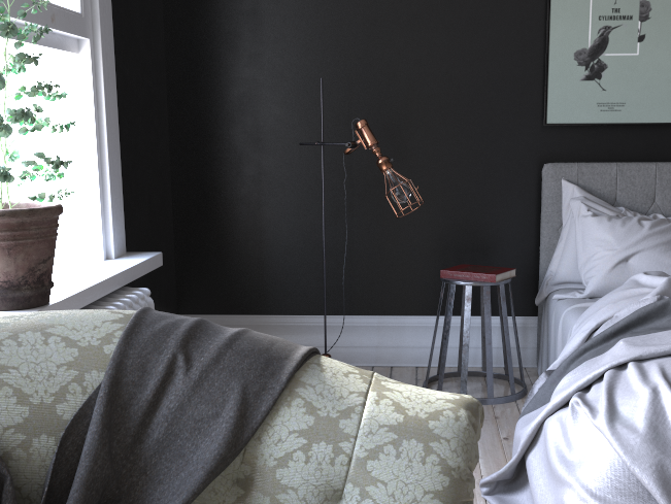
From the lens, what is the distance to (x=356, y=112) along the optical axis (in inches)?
225

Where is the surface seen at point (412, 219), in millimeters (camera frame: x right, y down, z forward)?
(488, -206, 5769)

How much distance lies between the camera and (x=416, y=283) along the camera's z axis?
5.82m

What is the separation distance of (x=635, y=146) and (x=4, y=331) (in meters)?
4.62

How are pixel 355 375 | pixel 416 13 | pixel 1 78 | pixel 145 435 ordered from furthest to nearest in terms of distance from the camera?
pixel 416 13 > pixel 1 78 > pixel 355 375 > pixel 145 435

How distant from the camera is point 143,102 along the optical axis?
5320 millimetres

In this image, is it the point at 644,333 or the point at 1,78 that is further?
the point at 644,333

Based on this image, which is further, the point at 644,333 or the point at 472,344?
the point at 472,344

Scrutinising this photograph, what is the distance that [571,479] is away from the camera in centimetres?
311

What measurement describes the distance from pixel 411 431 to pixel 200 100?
4316 millimetres

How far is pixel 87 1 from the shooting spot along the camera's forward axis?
13.6 feet

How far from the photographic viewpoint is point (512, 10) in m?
5.55

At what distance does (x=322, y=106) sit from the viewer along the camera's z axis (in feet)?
16.9

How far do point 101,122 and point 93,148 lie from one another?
137 millimetres

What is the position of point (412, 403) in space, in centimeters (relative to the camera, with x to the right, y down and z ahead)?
(16, 31, 185)

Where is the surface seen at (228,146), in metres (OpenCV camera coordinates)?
(-0.67, -0.65, 5.81)

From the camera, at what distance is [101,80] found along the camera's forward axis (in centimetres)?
424

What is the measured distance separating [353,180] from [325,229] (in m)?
0.35

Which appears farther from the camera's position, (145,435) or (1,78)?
(1,78)

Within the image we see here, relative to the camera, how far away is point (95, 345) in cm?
178

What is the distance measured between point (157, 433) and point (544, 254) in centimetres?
418

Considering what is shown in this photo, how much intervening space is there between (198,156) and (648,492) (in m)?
3.73

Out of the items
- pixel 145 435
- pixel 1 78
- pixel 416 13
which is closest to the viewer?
pixel 145 435
